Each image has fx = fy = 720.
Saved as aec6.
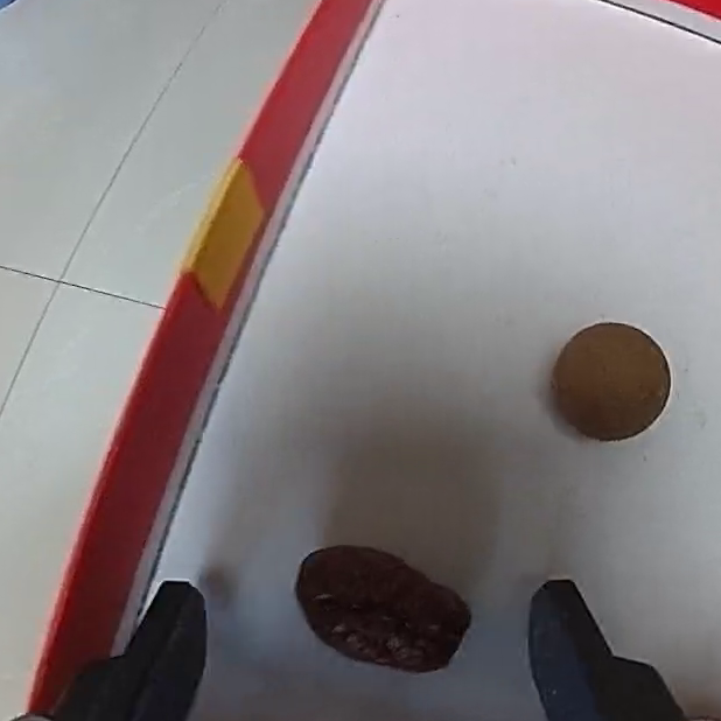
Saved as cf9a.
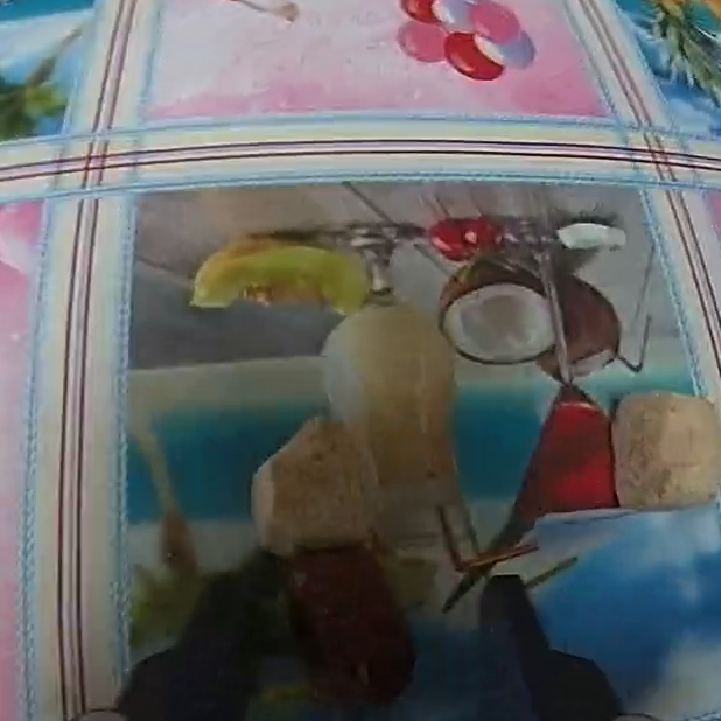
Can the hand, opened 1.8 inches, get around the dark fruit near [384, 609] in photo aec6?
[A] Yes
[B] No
A
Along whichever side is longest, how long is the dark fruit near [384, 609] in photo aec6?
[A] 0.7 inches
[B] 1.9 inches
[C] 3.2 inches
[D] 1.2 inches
D
